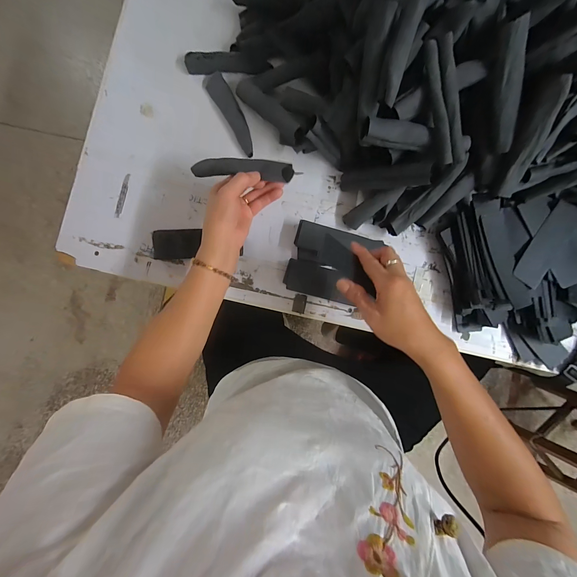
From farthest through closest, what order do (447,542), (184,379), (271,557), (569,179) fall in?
(569,179) > (184,379) > (447,542) > (271,557)

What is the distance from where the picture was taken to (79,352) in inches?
48.88

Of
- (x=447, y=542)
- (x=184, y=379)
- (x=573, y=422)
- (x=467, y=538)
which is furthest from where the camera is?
(x=573, y=422)

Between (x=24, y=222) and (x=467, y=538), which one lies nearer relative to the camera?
(x=467, y=538)

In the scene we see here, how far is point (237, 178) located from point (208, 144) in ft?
0.603

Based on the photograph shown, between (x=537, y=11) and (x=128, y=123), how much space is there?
60.8 cm

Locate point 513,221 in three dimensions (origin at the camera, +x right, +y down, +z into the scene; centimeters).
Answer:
(36.8, -11.0, 45.0)

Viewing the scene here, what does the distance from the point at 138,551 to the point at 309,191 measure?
1.575 ft

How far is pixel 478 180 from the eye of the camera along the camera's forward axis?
1.431 feet

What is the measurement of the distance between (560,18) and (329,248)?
43.7cm

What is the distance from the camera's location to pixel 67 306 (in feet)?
4.100

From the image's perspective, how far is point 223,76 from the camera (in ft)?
1.607

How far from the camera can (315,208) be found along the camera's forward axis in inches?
19.16

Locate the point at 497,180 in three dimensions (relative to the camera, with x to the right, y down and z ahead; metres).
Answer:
(0.317, -0.164, 0.419)

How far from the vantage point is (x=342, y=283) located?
34.2cm

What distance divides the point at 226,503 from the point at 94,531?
0.273 ft

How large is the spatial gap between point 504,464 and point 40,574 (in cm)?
39.5

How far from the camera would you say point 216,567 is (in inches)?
6.41

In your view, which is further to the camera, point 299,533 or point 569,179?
point 569,179

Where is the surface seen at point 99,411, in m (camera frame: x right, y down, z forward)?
(-0.179, 0.116, 0.262)

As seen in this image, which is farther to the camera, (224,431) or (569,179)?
(569,179)

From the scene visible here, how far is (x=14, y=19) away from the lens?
129.8 centimetres

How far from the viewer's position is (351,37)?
14.53 inches
